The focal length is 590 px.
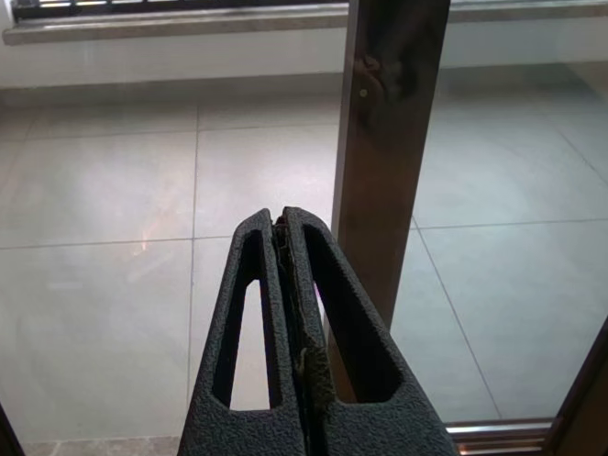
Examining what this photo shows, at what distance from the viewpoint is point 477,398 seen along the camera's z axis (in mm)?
864

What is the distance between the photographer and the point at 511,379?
0.84 meters

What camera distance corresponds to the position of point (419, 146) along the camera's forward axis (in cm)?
58.4

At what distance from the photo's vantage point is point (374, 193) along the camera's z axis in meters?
0.62

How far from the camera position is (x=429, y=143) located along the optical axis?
58.8cm

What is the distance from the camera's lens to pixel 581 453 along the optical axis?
91.8cm

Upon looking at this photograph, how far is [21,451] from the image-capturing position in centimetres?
88.3

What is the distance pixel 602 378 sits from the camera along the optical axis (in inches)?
31.13
